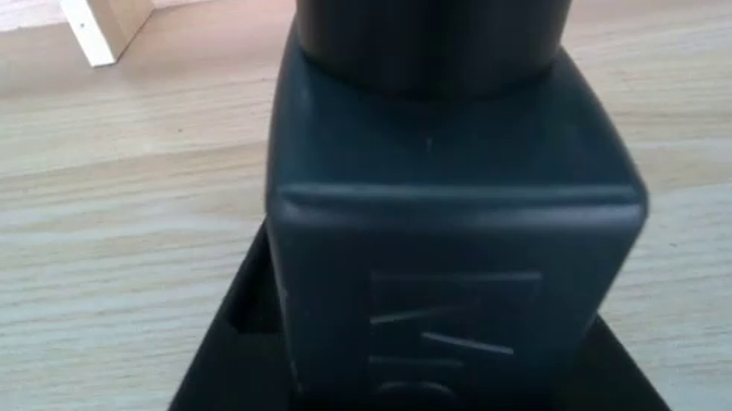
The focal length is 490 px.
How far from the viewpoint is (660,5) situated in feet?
0.994

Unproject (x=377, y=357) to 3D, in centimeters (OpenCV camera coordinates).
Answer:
(0.1, 2.0, 6.3)

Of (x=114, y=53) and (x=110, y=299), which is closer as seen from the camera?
(x=110, y=299)

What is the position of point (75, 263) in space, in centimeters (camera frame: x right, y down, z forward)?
(-11.9, 2.4, 19.7)

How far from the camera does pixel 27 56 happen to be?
0.375 m

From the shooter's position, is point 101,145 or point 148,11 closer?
point 101,145

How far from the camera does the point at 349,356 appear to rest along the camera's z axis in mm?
63

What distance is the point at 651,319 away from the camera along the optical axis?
0.486ft

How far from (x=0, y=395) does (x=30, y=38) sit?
0.358m

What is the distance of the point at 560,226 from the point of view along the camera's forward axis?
0.049 m

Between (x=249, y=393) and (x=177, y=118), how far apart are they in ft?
0.775

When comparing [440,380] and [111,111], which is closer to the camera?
[440,380]

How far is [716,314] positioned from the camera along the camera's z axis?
0.147m

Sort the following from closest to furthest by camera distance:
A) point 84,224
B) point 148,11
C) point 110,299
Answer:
point 110,299, point 84,224, point 148,11

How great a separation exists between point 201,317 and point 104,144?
0.147 meters

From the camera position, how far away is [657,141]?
0.209 meters

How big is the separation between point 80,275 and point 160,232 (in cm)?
3.4

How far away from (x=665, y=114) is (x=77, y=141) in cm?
30.1

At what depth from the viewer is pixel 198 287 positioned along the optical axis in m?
0.179

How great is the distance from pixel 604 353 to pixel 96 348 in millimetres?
158

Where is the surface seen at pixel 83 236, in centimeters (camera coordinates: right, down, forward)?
(-12.3, 1.4, 20.9)

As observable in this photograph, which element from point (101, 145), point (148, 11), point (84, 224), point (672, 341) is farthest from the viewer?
point (148, 11)

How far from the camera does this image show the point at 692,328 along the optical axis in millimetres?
144
